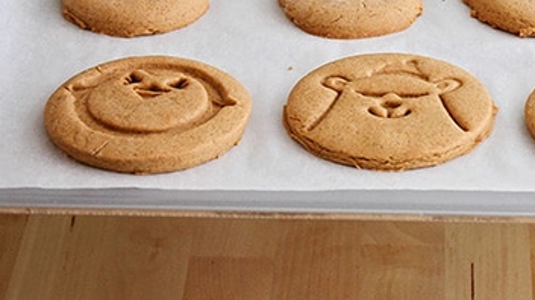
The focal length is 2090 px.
Q1. What would the stamped cookie seen at [388, 111] measure tip to tip? Tell me briefly.
A1. The object referred to as the stamped cookie seen at [388, 111] is roughly 0.081 metres long.

